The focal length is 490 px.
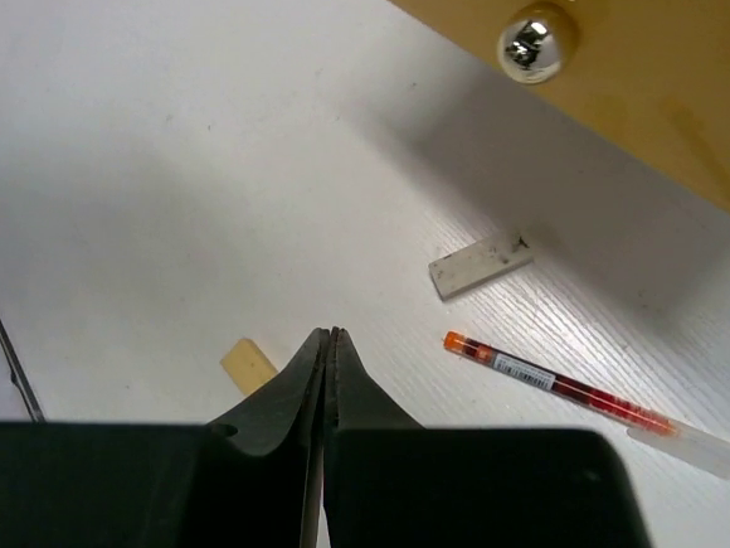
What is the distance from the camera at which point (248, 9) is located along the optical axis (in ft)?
1.24

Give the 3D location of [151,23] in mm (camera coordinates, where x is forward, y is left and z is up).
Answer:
(406, 178, 208)

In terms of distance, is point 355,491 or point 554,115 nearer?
point 355,491

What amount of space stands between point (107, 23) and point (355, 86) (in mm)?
253

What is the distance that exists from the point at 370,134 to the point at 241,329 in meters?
0.15

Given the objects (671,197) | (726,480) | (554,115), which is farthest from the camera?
(554,115)

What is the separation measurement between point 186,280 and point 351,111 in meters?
0.16

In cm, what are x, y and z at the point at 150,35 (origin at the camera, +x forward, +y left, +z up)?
(40.3, 17.7, 19.6)

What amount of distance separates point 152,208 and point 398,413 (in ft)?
1.06

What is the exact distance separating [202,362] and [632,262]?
0.842ft

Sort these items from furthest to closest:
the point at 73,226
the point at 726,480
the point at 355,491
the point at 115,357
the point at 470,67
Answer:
the point at 73,226
the point at 115,357
the point at 470,67
the point at 726,480
the point at 355,491

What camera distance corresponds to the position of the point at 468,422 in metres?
0.26

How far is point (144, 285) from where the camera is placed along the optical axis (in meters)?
0.34

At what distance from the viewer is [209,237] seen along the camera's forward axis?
335 millimetres

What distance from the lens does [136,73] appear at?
0.40m

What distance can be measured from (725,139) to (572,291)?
0.13 m

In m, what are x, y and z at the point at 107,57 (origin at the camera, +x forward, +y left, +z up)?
(0.412, 0.218, 0.183)

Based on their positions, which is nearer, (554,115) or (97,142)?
(554,115)

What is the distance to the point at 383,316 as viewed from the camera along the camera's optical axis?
286mm

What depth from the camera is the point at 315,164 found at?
326 mm

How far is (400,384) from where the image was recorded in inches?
10.77

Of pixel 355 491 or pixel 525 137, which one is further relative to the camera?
pixel 525 137

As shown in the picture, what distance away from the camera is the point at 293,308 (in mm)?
304
